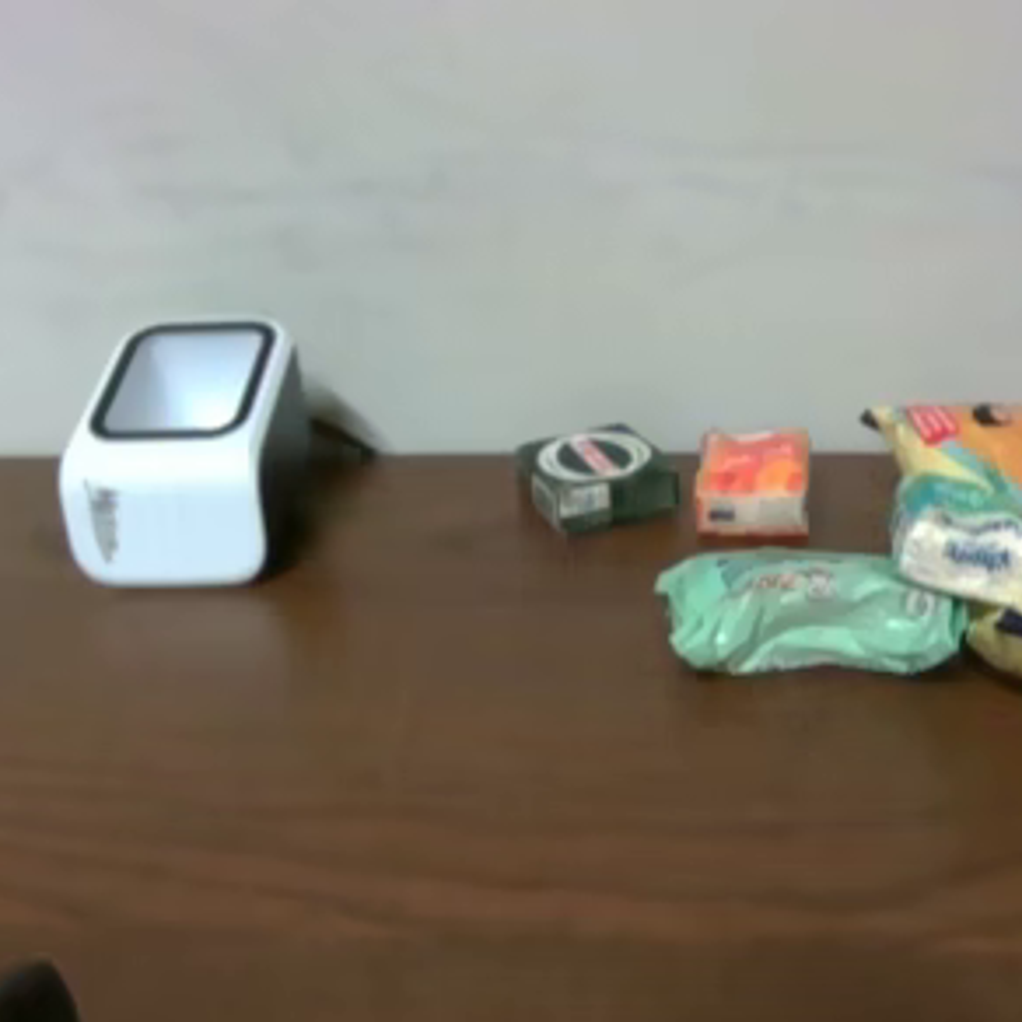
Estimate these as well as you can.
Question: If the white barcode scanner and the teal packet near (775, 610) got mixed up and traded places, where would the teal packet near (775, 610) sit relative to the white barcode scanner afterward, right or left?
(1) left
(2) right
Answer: (1)

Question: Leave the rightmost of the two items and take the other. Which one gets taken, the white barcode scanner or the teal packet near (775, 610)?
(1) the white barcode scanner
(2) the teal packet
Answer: (1)

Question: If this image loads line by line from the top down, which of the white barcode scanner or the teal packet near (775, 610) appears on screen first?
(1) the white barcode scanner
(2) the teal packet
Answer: (1)

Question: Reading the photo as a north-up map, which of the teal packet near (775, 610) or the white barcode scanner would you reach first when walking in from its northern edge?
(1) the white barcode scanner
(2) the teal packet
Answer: (1)

